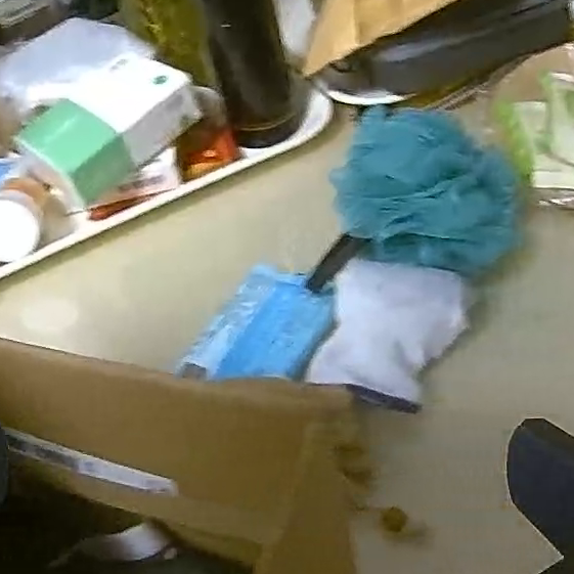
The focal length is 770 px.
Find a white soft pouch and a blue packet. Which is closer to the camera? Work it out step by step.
White soft pouch: pixel (395, 322), depth ≈ 44.0 cm
Blue packet: pixel (262, 327), depth ≈ 49.1 cm
Depths: 44.0 < 49.1
Answer: white soft pouch
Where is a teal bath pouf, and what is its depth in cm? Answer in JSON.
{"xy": [426, 189], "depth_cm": 45.6}
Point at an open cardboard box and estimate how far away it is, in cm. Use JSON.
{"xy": [119, 420], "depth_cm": 28.6}
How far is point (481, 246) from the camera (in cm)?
45.5
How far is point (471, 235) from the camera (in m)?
0.450
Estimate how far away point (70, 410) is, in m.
0.297
